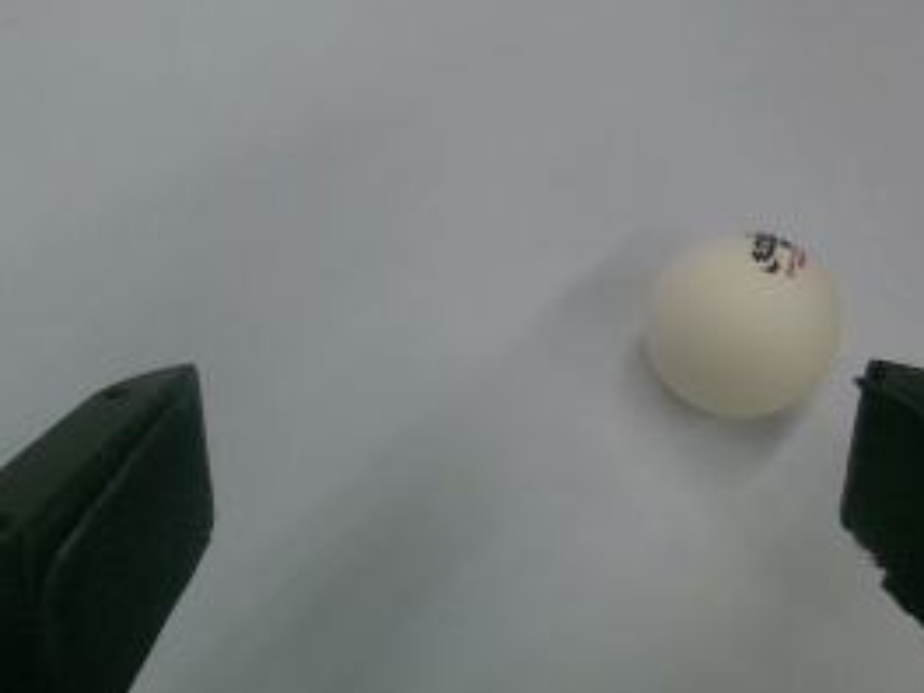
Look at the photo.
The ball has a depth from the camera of 15 cm.
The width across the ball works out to 4 cm.
